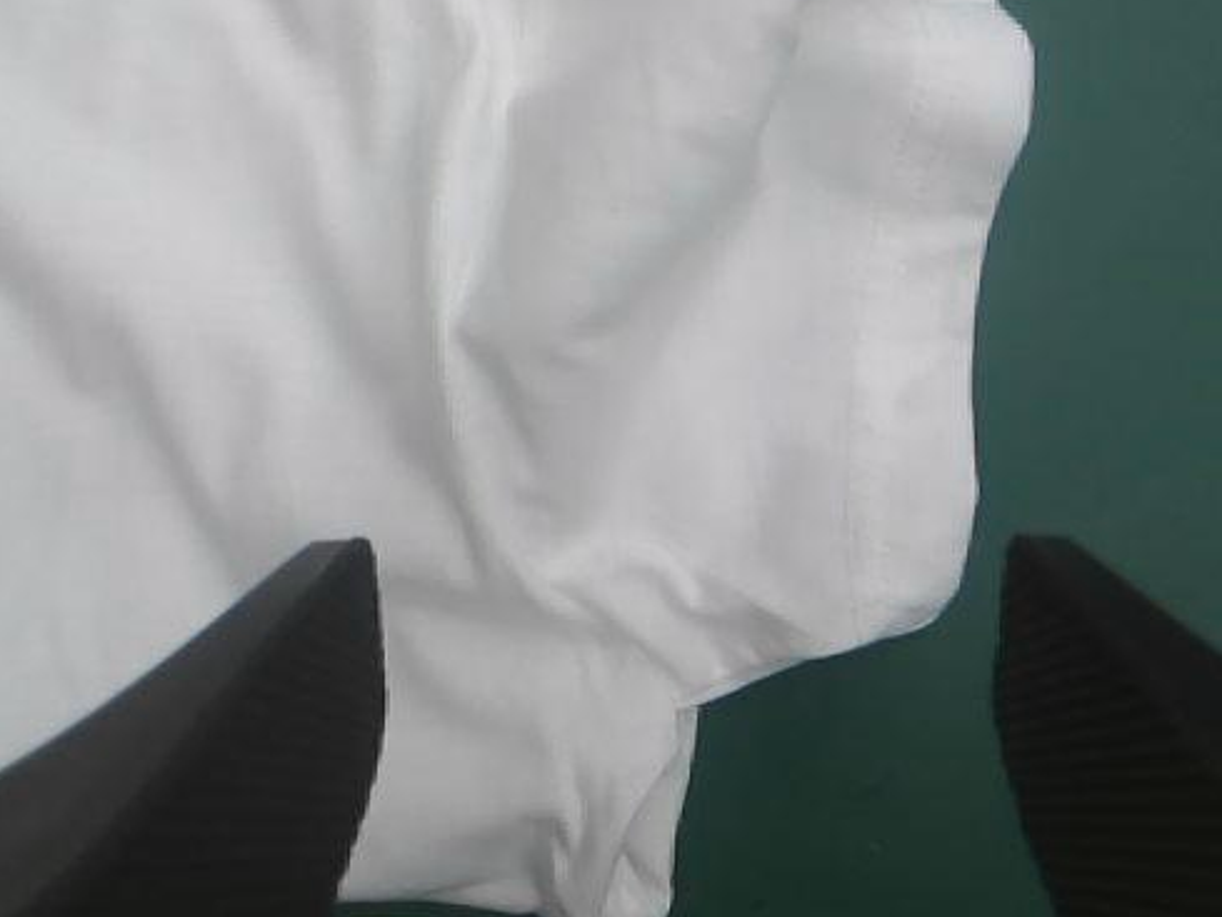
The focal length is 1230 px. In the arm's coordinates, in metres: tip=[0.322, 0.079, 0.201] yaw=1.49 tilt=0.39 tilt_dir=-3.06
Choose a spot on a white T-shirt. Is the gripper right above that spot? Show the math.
White T-shirt: pixel (473, 166)
Going straight down, the gripper lands at: (711, 483)
Gap right in the picture ≈ -0.045 m
Gap up in the picture ≈ 0.060 m
Picture right, in the arm's axes = (cos(yaw), sin(yaw)) = (cos(1.49), sin(1.49)) = (0.081, 0.997)
Picture up, in the arm's axes = (-sin(yaw), cos(yaw)) = (-0.997, 0.081)
Move = gap right · picture right + gap up · picture up = -0.045 · (0.081, 0.997) + 0.060 · (-0.997, 0.081) = (-0.063, -0.040) m
New position = tip + move = (0.322, 0.079) + (-0.063, -0.040) = (0.259, 0.039) m
Length of the move = √((-0.063)² + (-0.040)²) = 0.075 m
Lined up (within 0.02 m)? 0.075 ≥ 0.02, so no
